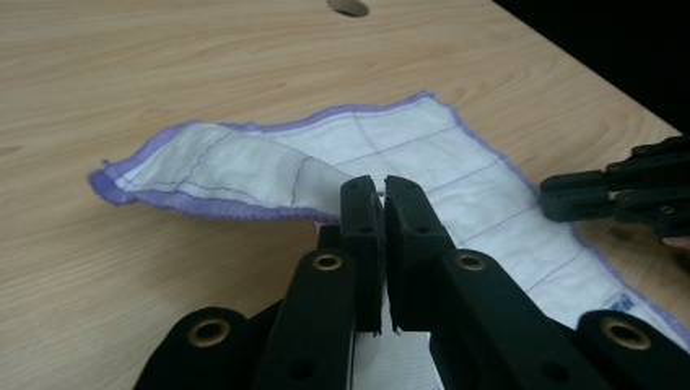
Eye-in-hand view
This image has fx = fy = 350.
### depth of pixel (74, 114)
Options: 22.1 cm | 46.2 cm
22.1 cm

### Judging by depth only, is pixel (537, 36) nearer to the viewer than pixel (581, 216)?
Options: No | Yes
No

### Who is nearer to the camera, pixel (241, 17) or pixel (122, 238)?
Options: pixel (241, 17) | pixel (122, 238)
pixel (122, 238)

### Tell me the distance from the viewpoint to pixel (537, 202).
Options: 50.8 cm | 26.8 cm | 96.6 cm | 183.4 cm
26.8 cm

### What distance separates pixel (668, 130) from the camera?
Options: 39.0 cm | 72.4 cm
39.0 cm

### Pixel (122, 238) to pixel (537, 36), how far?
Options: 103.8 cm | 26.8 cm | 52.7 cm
52.7 cm

